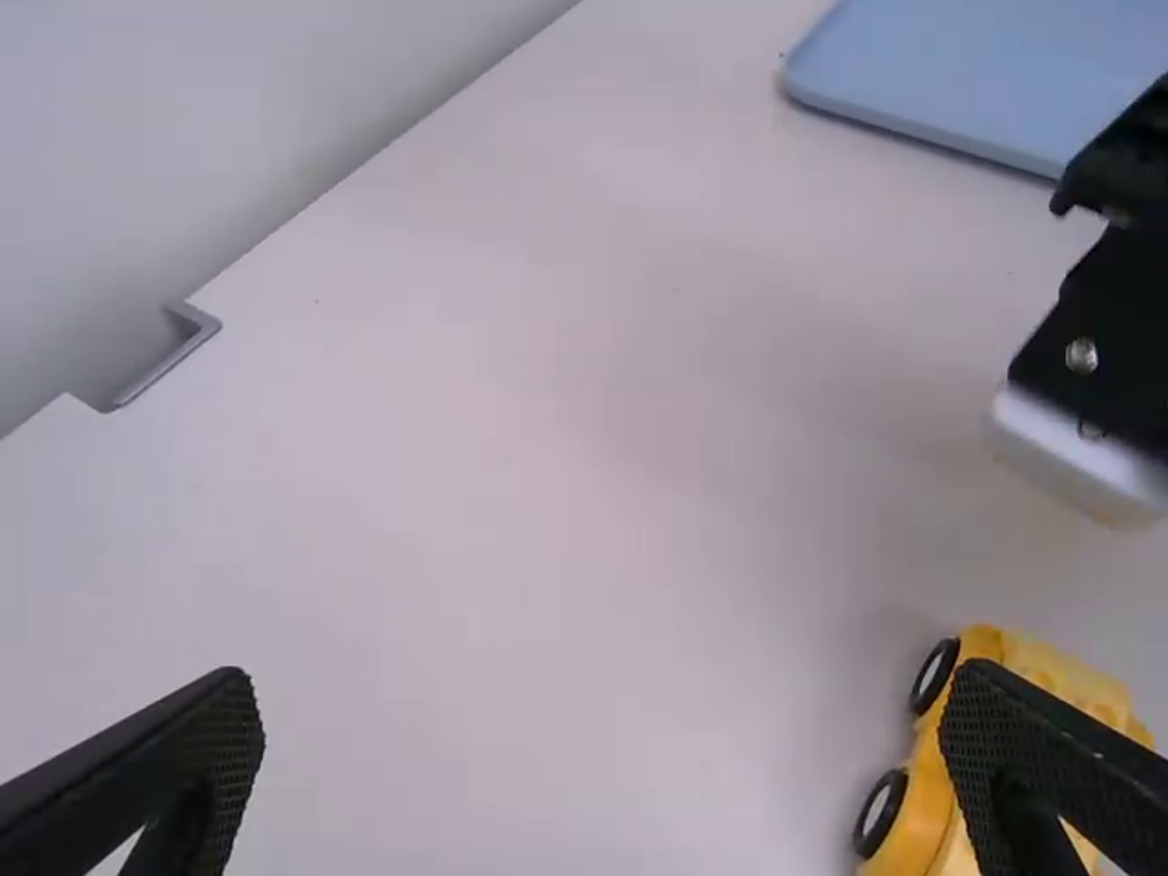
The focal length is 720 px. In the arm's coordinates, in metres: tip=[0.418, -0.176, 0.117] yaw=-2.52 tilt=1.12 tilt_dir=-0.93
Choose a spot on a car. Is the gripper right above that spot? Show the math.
Car: at (909, 825)
Going straight down, the gripper lands at: (627, 867)
Gap right in the image: about 0.077 m
Gap up in the image: about 0.005 m
Image right, in the arm's axes = (cos(yaw), sin(yaw)) = (cos(-2.52), sin(-2.52)) = (-0.813, -0.582)
Image up, in the arm's axes = (-sin(yaw), cos(yaw)) = (0.582, -0.813)
Move = gap right * image right + gap up * image up = 0.077 * (-0.813, -0.582) + 0.005 * (0.582, -0.813) = (-0.060, -0.049) m
Target = tip + move = (0.418, -0.176) + (-0.060, -0.049) = (0.358, -0.225) m
Distance to move = sqrt((-0.060)^2 + (-0.049)^2) = 0.077 m
Lined up (within 0.02 m)? 0.077 >= 0.02, so no
